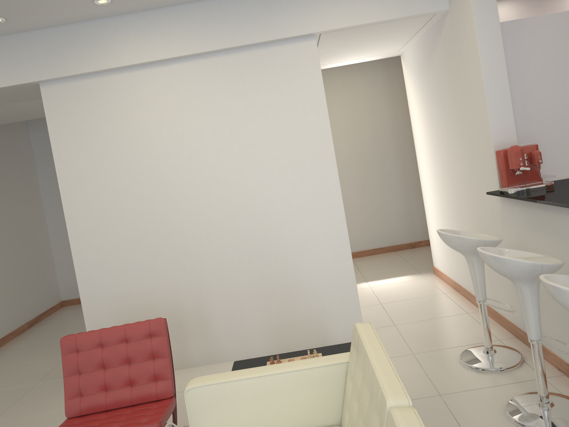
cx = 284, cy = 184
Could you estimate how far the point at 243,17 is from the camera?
4248 mm

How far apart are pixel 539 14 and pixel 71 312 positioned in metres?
7.62

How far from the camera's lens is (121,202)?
4.42 metres

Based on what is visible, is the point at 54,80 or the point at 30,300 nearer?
the point at 54,80

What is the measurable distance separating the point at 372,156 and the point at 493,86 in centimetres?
404

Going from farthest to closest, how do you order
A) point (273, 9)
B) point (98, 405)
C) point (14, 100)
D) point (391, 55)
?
point (391, 55), point (14, 100), point (273, 9), point (98, 405)

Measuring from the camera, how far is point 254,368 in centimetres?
238

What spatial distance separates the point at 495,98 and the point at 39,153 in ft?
22.6

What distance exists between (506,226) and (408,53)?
8.79 feet

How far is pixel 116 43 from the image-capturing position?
4.27 m

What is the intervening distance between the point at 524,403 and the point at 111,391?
255cm

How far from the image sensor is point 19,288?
22.5 feet

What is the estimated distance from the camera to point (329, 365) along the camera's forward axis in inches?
90.6

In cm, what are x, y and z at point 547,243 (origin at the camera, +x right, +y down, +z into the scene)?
(172, 38, 322)

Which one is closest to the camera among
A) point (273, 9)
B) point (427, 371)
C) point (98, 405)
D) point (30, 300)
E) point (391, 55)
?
point (98, 405)

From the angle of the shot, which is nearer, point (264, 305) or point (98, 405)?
point (98, 405)

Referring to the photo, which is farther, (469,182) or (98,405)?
(469,182)

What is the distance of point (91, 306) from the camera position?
176 inches

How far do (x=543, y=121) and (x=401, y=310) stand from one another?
2.29m

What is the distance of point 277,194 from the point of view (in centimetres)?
440

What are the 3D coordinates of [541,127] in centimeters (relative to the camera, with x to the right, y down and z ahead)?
(208, -46, 397)

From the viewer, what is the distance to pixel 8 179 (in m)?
7.03

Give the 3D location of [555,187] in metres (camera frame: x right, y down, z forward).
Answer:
(1.91, 0.02, 3.46)
